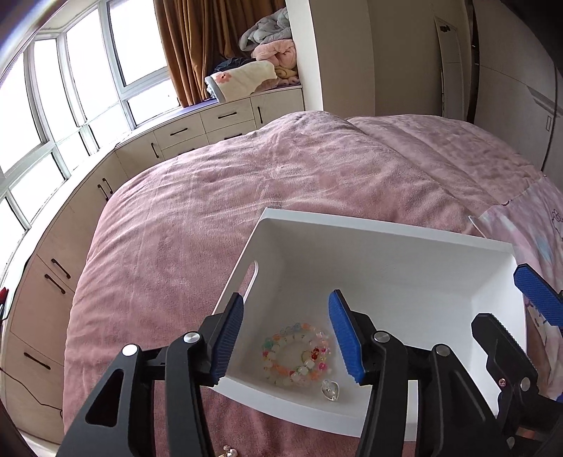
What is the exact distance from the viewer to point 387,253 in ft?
0.655

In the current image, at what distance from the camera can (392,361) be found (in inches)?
2.42

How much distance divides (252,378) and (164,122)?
1.569 metres

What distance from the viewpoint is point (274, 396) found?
0.392ft

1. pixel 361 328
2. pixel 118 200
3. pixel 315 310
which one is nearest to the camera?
pixel 361 328

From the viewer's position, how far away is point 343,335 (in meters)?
0.092

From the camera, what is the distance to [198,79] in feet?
4.185

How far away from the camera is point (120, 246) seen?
14.56 inches

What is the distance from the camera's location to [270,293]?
0.861ft

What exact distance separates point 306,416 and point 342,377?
10.7cm

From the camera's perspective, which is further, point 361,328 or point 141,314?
point 141,314

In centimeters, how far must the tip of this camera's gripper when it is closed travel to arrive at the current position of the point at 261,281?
11.3

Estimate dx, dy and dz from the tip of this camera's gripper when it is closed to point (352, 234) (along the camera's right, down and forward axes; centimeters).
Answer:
(6.5, -4.3, 6.8)

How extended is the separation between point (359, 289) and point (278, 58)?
1.600m

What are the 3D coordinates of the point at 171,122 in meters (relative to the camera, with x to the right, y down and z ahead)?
(-0.771, -0.824, 1.167)

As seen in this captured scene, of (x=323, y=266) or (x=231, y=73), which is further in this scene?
(x=231, y=73)

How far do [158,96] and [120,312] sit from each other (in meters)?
2.082

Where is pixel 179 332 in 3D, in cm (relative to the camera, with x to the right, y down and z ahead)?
(-13.8, 11.9, 24.6)

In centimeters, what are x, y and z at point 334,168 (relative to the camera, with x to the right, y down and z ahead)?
(9.5, -13.9, 38.1)

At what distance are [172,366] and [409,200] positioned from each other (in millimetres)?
337

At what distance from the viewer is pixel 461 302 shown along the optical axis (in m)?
0.204

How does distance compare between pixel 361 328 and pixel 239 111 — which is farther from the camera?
pixel 239 111

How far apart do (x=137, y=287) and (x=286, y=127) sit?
0.516 meters

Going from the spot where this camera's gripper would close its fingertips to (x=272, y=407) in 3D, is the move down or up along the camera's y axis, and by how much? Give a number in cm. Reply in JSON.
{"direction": "down", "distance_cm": 7.6}

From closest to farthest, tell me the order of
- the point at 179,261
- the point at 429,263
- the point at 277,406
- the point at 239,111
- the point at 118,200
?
the point at 277,406, the point at 429,263, the point at 179,261, the point at 118,200, the point at 239,111

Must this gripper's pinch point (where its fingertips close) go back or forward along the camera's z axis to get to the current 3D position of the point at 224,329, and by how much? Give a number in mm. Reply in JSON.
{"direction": "back", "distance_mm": 46}

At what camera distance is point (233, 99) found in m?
1.174
